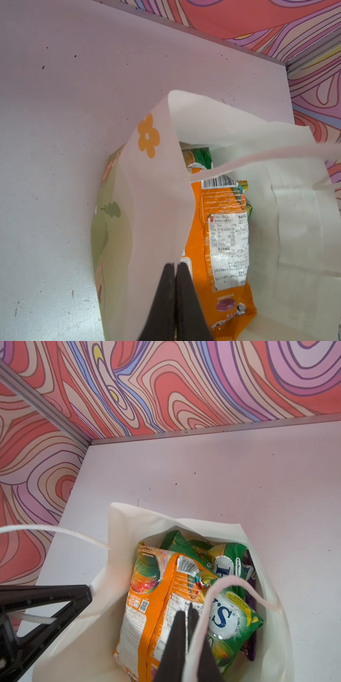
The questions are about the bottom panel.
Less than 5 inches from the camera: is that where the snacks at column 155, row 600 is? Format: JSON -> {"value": false}
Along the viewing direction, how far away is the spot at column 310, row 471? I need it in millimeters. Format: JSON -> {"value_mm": 375}
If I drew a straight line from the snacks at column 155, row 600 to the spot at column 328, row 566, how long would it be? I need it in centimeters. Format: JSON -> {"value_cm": 30.6}
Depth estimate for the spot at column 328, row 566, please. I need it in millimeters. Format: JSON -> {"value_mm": 312}
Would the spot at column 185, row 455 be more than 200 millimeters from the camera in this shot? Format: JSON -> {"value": true}
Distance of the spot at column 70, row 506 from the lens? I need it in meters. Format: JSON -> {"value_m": 0.686}
